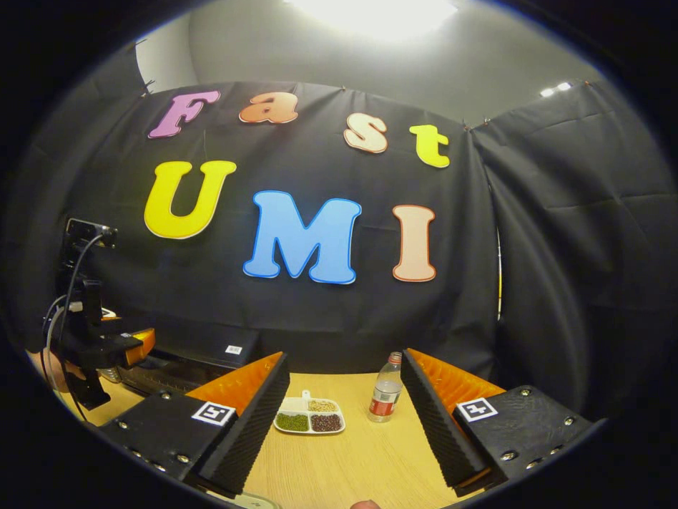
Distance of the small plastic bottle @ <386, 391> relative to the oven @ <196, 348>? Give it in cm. Approximately 38.4 cm.
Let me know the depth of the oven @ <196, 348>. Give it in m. Somewhere near 0.339 m.
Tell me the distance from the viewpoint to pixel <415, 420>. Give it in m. Close to 0.373 m.
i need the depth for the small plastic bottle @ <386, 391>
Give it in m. It's roughly 0.370 m from the lens.
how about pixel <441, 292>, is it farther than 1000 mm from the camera no
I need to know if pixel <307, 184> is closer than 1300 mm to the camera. yes
